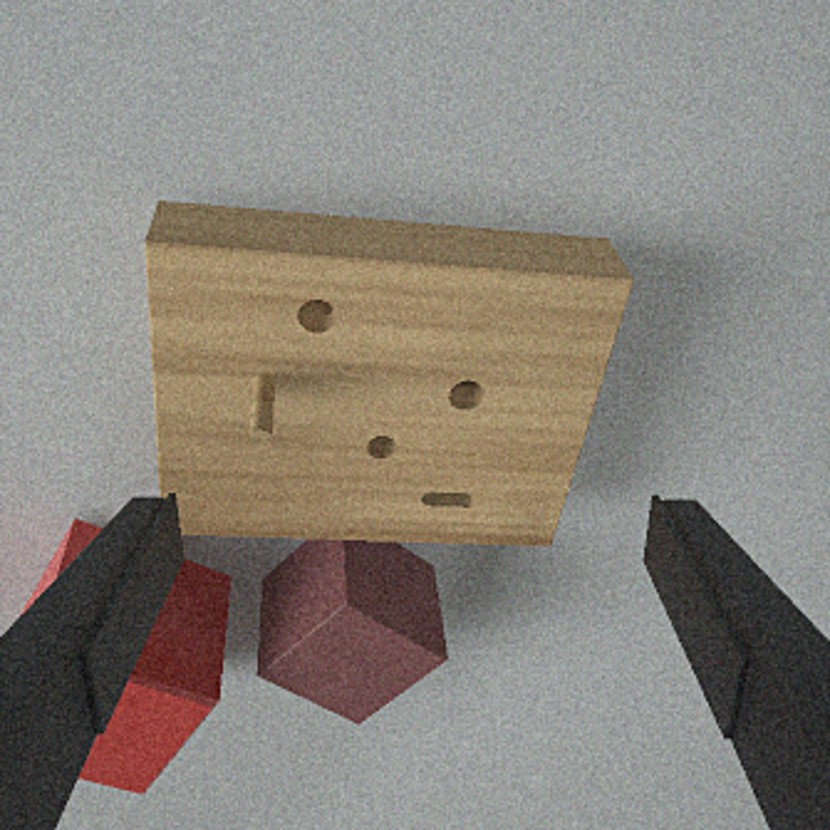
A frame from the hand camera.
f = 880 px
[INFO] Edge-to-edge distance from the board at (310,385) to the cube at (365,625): 0.6 cm
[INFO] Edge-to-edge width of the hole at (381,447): 0.6 cm
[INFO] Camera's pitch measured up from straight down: 36°
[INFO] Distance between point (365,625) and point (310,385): 5.9 cm
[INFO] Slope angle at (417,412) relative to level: 0°
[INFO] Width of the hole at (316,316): 0.7 cm
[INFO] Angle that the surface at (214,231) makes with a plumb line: 0°
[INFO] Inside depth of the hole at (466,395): 0.9 cm
